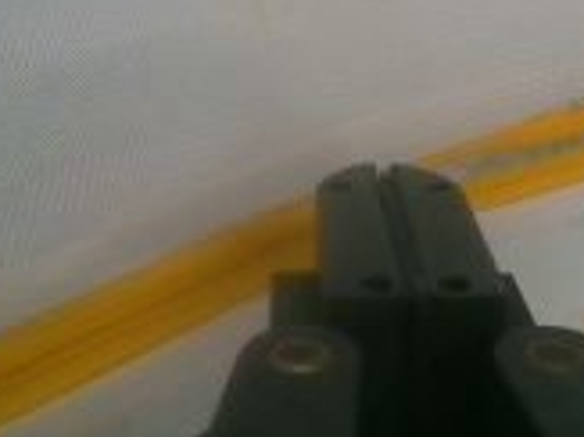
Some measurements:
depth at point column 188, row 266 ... 125 millimeters.
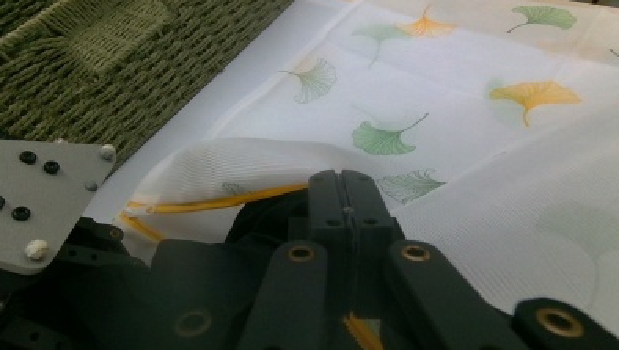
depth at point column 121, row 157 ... 301 millimeters.
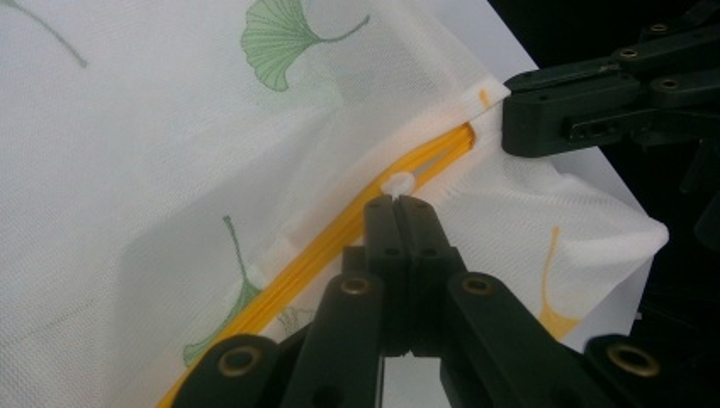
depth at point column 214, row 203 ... 141 millimeters.
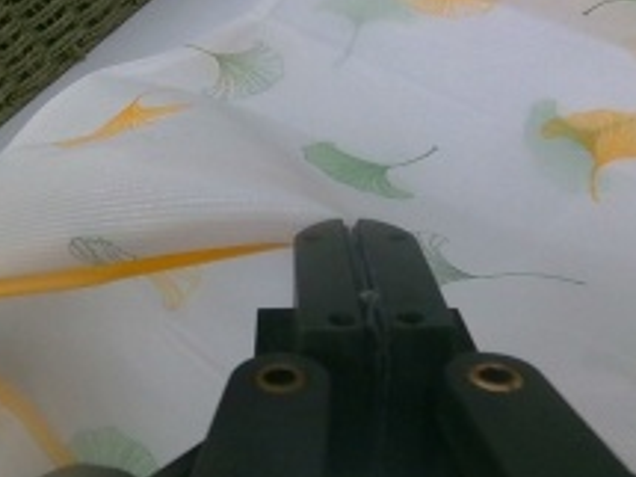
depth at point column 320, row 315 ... 85 millimeters.
